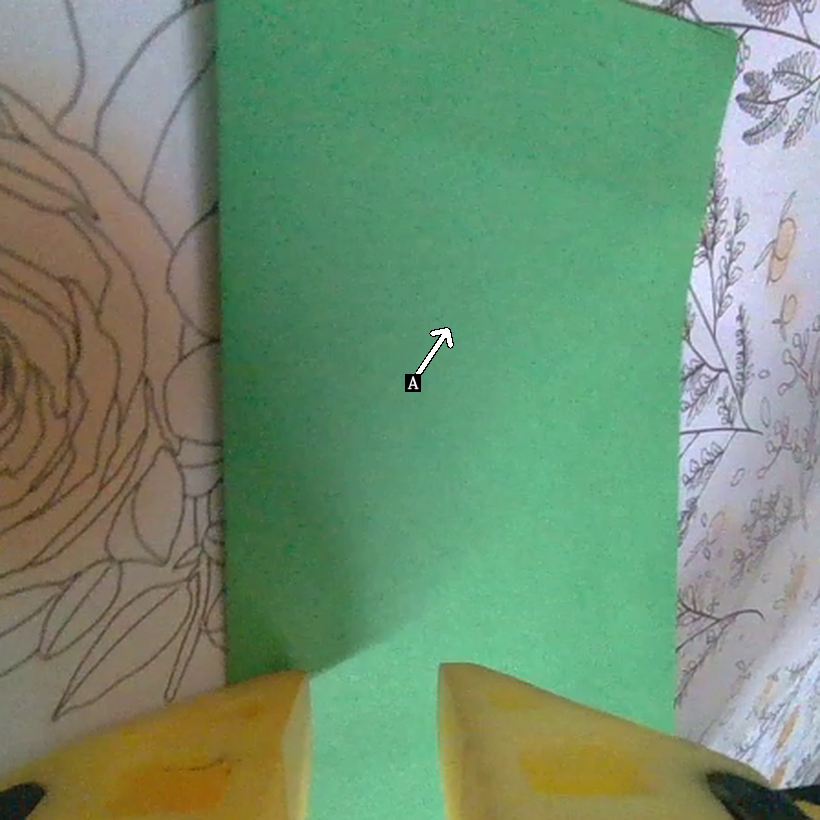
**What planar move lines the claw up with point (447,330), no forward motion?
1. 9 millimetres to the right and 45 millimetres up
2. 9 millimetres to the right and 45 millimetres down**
1. 9 millimetres to the right and 45 millimetres up

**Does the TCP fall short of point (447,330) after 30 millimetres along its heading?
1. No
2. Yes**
1. No

